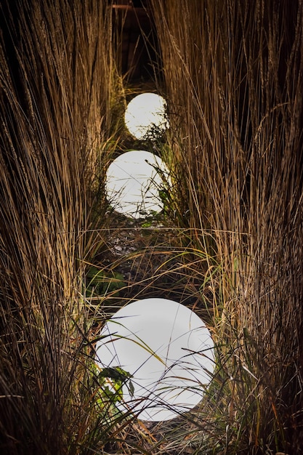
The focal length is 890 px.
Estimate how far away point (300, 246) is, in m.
2.755
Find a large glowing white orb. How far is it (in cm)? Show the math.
Position in the image: (158, 357)
Endpoints: (135, 302), (182, 411)
Apparent size = √((182 - 135)² + (411 - 302)²) = 119 px
Physical size ≈ 39.0 cm
Depth = focal length · physical size / apparent size = 890 · 39.0 / 119 = 291.7 cm
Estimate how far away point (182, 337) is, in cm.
291.6
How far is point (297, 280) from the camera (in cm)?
270.9
